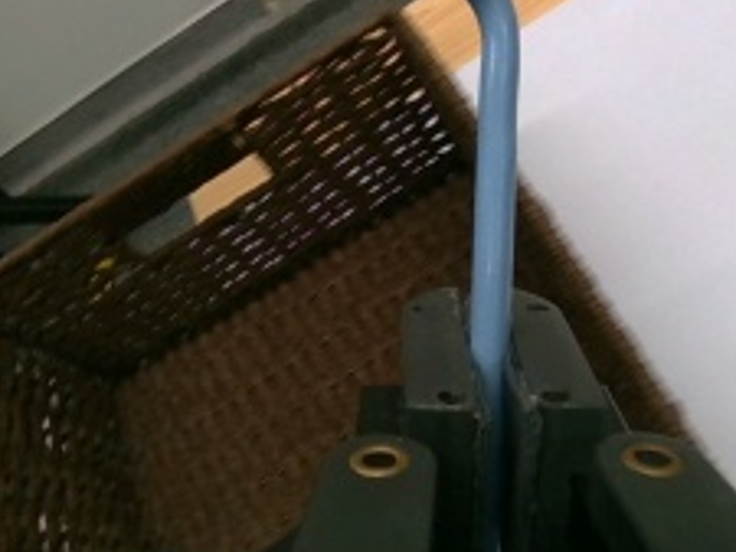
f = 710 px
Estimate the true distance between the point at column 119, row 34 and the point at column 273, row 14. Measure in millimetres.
302mm
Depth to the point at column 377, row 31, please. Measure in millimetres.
319mm
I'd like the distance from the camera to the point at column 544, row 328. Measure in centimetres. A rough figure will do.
10cm
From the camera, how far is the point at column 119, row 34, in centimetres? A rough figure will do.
139cm
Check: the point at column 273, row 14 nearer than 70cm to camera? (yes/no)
No
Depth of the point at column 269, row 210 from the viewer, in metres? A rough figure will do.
0.38m
